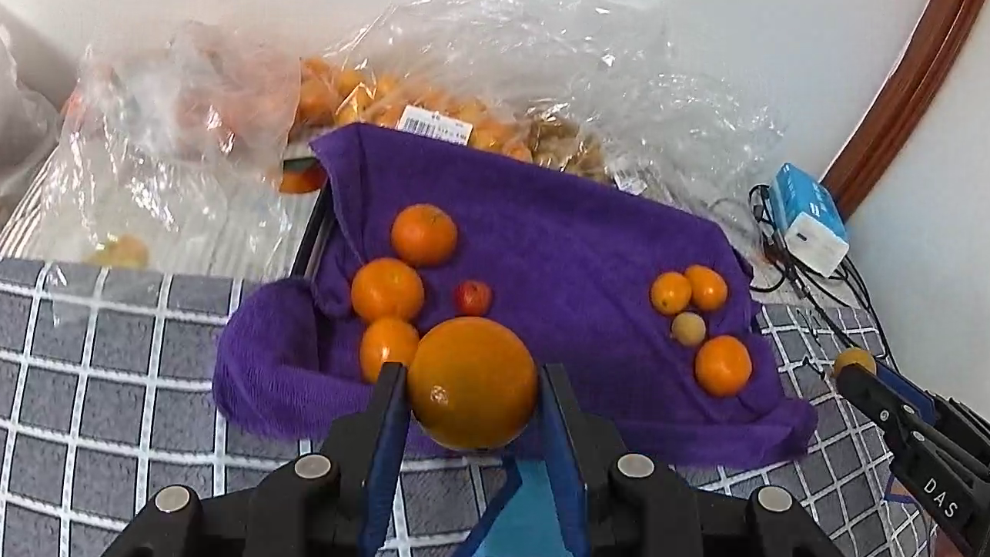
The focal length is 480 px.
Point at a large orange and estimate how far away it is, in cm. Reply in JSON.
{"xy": [473, 373], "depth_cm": 10.8}
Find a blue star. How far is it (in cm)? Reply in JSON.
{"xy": [516, 536], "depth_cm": 20.6}
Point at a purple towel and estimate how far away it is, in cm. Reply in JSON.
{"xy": [571, 254], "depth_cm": 34.8}
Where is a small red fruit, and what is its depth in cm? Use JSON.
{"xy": [473, 296], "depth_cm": 27.4}
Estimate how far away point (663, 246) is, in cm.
38.3
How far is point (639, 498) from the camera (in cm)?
6.9
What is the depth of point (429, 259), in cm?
29.0
